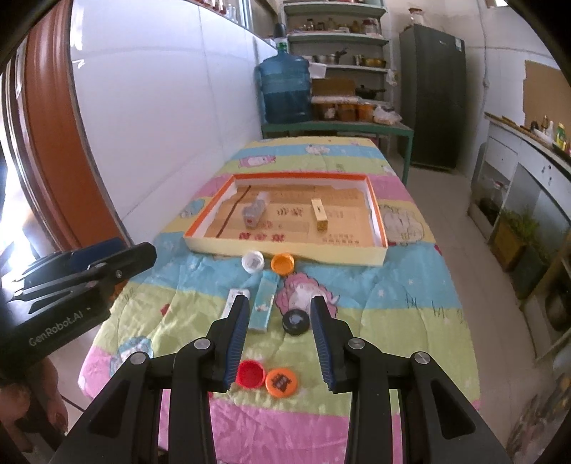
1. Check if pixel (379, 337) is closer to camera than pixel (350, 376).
Nope.
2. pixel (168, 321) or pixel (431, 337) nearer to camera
Pixel (431, 337).
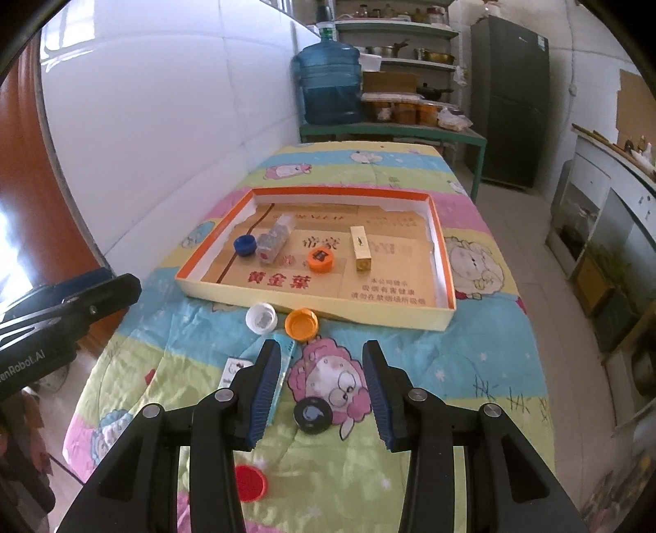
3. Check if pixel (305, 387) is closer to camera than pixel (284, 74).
Yep.
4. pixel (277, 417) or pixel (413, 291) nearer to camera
Pixel (277, 417).
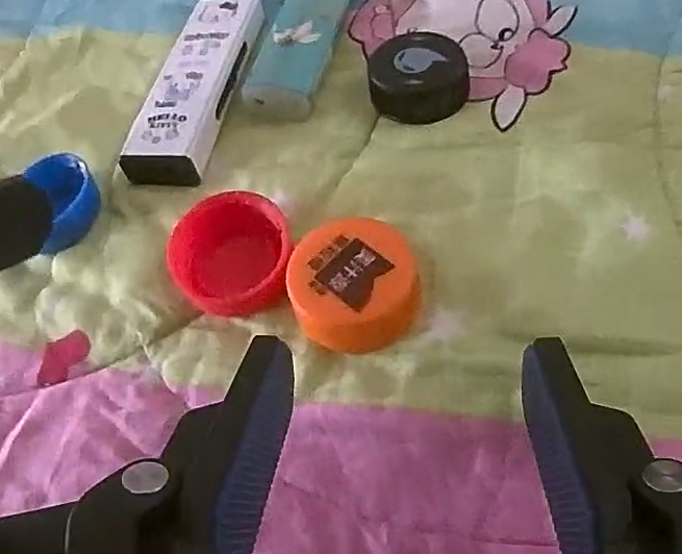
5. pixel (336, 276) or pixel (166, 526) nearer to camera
Pixel (166, 526).
